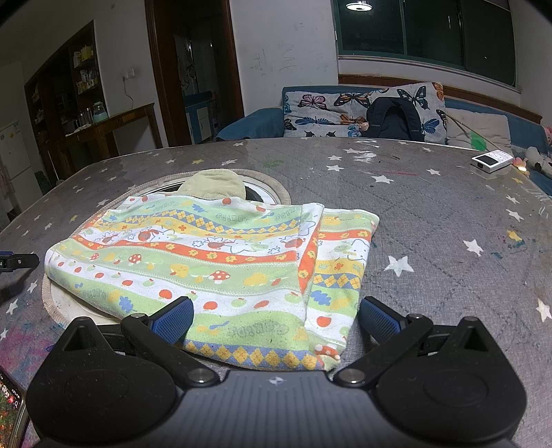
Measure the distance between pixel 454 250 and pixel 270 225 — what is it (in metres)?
0.17

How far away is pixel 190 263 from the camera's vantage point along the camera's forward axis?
0.18 metres

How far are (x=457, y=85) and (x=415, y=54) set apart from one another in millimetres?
536

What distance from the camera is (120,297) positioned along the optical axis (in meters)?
0.15

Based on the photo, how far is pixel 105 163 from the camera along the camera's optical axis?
0.62m

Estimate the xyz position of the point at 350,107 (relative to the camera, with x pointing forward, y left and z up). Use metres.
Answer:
(1.482, -0.484, 0.864)

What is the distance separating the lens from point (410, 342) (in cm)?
6.8

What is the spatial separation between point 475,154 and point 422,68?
6.507ft

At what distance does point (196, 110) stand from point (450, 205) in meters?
3.28

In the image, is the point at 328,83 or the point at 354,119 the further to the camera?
the point at 328,83

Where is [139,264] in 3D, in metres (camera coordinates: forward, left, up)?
(0.181, 0.108, -0.021)

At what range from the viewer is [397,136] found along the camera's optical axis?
1210 millimetres

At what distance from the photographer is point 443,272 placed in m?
0.17

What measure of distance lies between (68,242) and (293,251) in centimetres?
24.8

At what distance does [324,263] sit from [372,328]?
0.07 metres

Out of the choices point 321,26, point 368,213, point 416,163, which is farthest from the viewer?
point 321,26

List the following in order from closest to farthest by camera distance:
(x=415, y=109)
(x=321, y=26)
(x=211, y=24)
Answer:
(x=415, y=109), (x=321, y=26), (x=211, y=24)

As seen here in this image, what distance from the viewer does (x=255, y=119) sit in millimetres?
1386

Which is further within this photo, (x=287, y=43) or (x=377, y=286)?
(x=287, y=43)

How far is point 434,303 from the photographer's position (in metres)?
0.15

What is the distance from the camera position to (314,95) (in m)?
1.54

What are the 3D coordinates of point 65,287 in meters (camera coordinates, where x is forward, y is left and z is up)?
(0.180, 0.203, -0.047)

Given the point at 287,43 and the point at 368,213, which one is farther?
the point at 287,43
